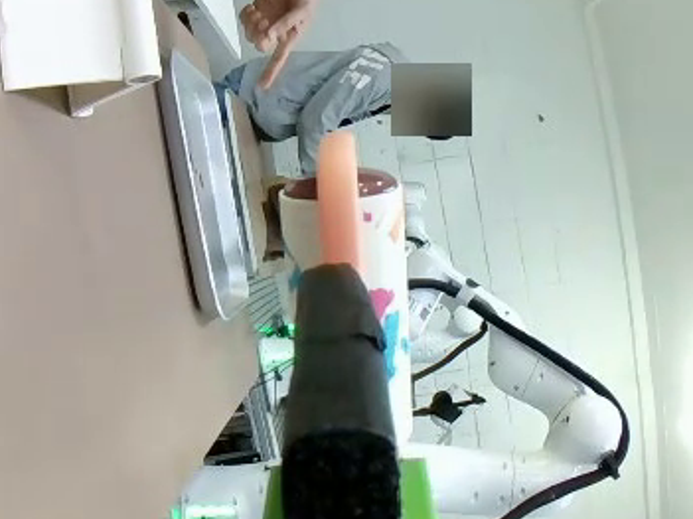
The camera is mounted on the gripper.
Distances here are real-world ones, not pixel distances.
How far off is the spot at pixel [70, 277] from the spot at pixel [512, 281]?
Close to 386.7 centimeters.
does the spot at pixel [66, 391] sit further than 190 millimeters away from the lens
Yes.
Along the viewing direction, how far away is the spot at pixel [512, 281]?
Depth: 417.1 centimeters.
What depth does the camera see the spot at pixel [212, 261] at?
102.8 centimeters, roughly.
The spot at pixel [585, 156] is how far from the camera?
411.6 centimeters.
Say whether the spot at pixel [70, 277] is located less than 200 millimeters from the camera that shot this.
No.
